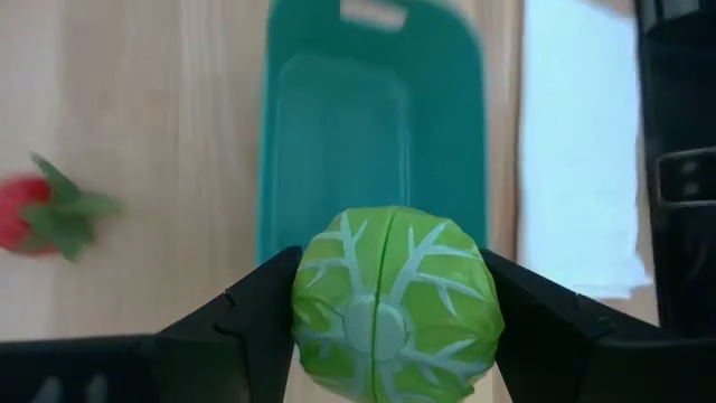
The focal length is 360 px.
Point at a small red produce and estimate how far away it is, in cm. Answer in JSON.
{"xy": [36, 213], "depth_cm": 12.9}
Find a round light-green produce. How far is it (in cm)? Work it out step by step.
Location: (396, 305)
Edge pixels: (292, 304), (498, 304)
Size in pixels = 498 − 292 = 206 px
Actual size ≈ 4.6 cm
Depth = focal length × actual size ÷ size in pixels = 360 × 4.6 ÷ 206 = 8.0 cm
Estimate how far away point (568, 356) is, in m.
0.068
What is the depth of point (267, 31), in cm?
15.8
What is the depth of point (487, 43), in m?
0.251
